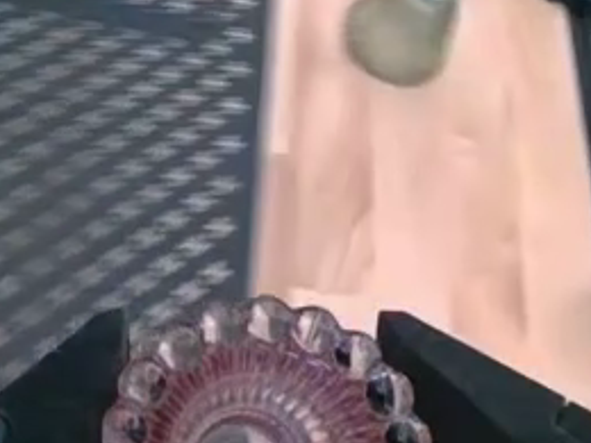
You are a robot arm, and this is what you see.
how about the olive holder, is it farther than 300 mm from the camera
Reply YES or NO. YES
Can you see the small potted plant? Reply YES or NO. NO
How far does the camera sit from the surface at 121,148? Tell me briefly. The surface at 121,148 is at a depth of 245 mm.
